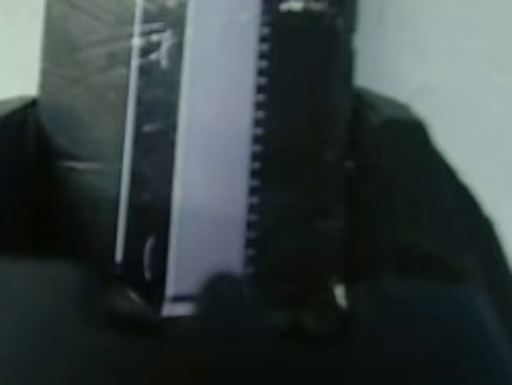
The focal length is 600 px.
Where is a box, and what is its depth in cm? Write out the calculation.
Position in the image: (197, 58)
Edge pixels: (45, 21), (352, 36)
Size in pixels = √((352 - 45)² + (36 - 21)²) = 307 px
Real size ≈ 5.0 cm
Depth = focal length · real size / size in pixels = 600 · 5.0 / 307 = 9.8 cm
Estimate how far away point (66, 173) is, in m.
0.10
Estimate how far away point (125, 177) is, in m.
0.10
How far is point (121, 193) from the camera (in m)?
0.10
